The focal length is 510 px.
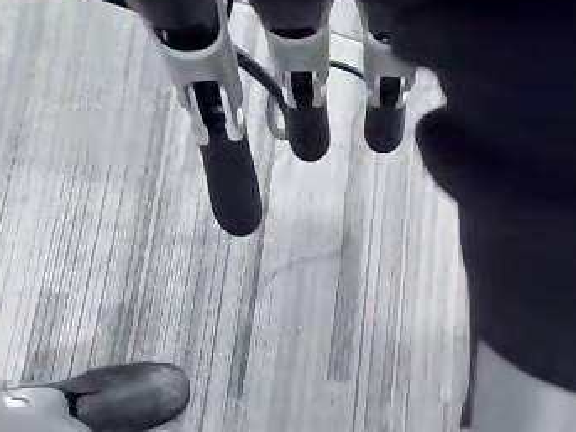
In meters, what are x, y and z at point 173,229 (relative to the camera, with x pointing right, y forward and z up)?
(-0.129, 0.620, -0.015)

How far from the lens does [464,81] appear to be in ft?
0.200

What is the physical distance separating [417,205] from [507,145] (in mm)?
637

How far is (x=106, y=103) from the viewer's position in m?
0.620

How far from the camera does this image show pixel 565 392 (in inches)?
2.89

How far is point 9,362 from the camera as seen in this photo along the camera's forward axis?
0.579 metres

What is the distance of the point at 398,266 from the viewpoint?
0.667m

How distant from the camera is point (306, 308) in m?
0.637

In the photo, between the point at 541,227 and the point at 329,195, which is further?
the point at 329,195

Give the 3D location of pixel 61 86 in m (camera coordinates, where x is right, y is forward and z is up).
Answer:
(-0.247, 0.614, 0.145)

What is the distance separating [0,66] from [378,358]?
54.8cm

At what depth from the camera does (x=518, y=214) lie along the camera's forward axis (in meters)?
0.064

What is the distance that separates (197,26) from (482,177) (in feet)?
0.247

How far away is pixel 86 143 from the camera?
0.614 m

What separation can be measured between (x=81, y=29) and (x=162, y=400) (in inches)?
16.63

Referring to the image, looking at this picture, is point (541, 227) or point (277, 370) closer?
point (541, 227)

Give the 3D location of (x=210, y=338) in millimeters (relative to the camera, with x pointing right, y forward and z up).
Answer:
(-86, 613, -142)

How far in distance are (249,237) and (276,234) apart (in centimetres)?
3.3

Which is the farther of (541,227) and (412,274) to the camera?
(412,274)

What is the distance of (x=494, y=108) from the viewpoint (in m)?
0.060

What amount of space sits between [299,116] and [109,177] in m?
0.479
